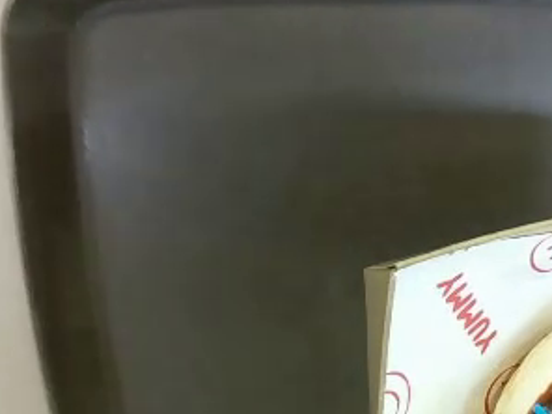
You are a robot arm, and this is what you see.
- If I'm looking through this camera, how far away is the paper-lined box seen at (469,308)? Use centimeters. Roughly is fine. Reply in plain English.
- Looking through the camera, the paper-lined box seen at (469,308) is about 13 cm away.
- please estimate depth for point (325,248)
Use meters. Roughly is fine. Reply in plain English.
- Point (325,248) appears at a camera distance of 0.28 m.
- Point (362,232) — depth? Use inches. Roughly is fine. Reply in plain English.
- From where the picture was taken, point (362,232) is about 11 in away.
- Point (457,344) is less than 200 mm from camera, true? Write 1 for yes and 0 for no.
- 1
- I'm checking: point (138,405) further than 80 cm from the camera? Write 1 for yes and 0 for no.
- 0
